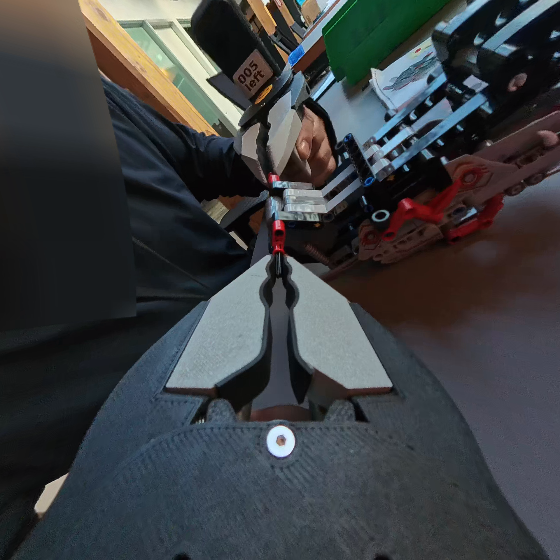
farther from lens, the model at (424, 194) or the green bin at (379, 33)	the green bin
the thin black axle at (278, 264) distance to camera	5 inches
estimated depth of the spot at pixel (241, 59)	9 inches
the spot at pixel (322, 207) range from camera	6 inches
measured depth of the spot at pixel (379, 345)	3 inches
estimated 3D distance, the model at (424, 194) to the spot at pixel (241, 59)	9 inches
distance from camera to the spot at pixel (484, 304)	5 inches
